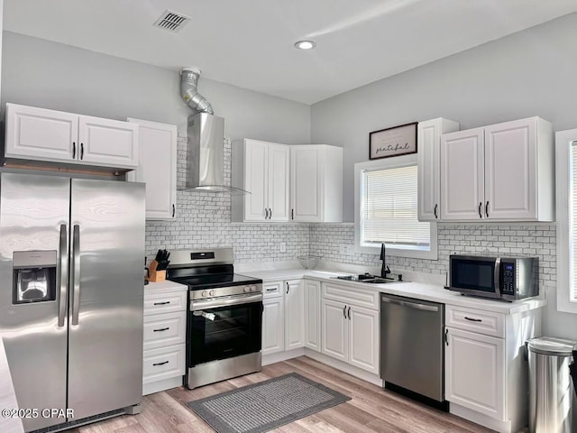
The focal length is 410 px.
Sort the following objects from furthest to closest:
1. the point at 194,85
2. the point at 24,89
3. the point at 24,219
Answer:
1. the point at 194,85
2. the point at 24,89
3. the point at 24,219

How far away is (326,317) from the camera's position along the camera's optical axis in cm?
427

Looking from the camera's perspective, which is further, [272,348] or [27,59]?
[272,348]

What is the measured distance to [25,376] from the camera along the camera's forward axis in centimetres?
274

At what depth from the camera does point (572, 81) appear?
3051 millimetres

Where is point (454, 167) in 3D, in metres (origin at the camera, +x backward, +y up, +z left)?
(-3.41, 0.41, -1.37)

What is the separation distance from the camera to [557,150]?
3.08 m

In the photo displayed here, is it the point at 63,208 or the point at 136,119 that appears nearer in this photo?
the point at 63,208

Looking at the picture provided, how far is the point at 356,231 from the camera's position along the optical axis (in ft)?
15.6

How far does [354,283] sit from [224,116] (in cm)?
231

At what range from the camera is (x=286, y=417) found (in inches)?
124

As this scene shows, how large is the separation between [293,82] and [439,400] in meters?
3.41

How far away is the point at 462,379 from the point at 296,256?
257 cm

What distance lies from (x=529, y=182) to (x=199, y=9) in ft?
8.86

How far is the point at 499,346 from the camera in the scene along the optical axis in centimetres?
288

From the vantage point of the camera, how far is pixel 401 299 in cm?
351

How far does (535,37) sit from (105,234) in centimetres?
365

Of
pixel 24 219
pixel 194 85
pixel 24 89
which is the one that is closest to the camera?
pixel 24 219

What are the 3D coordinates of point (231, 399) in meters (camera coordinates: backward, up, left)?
(-3.45, -1.53, 0.48)

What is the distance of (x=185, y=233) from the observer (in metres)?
4.32

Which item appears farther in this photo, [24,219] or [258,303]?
[258,303]

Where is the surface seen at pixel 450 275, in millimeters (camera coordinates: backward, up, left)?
(-3318, -475, -1302)

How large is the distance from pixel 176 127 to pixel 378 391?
3051 millimetres
